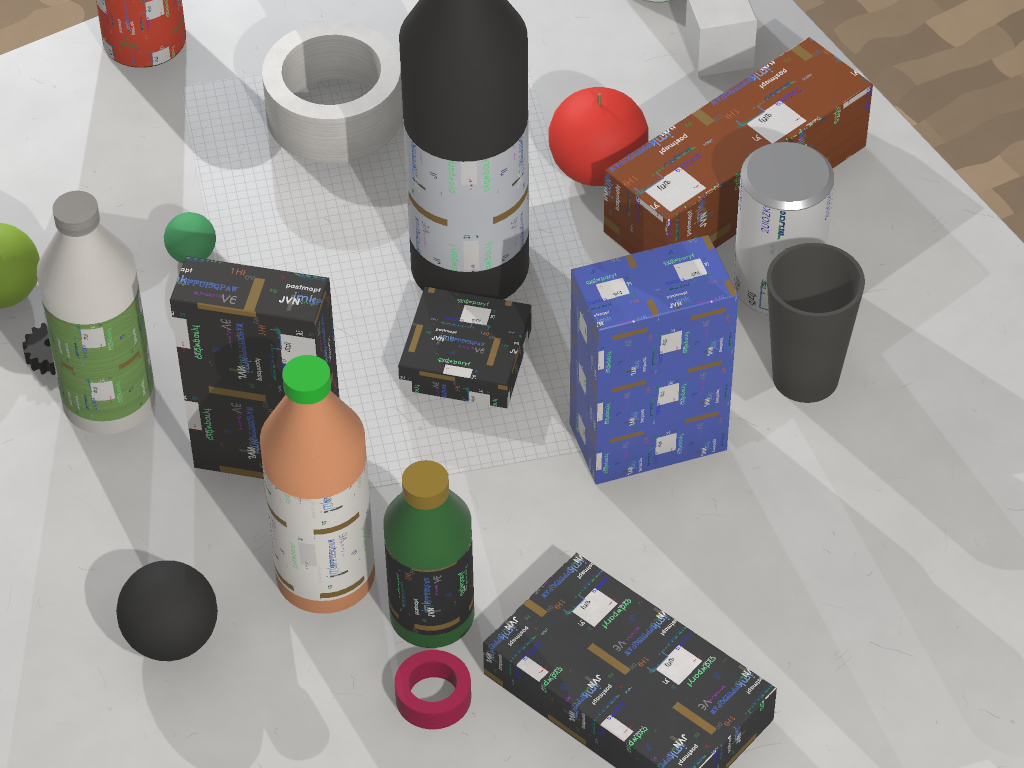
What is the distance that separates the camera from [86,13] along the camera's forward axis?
3537 millimetres

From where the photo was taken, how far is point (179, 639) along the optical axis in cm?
197.7

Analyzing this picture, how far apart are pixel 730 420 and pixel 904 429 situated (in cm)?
12.3

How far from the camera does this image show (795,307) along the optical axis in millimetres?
2145

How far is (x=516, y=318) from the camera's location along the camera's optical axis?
2.17 m

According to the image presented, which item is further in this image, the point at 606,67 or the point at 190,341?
the point at 606,67

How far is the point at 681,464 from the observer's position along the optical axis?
2.12 m

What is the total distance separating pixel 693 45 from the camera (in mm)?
2356

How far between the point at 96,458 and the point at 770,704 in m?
0.51

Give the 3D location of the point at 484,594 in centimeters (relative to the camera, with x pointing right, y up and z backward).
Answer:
(-1.9, -14.3, -205.0)

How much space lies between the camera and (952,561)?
2.06 meters

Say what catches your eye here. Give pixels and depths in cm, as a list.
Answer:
- ball [189,236]: 221.4 cm

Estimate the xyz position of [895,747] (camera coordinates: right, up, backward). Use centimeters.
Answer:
(25.0, -23.7, -196.9)

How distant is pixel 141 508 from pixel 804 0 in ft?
5.42

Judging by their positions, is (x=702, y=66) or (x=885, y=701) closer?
(x=885, y=701)

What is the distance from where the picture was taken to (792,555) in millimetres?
2068

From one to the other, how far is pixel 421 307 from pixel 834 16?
146.6cm

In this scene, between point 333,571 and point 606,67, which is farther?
point 606,67
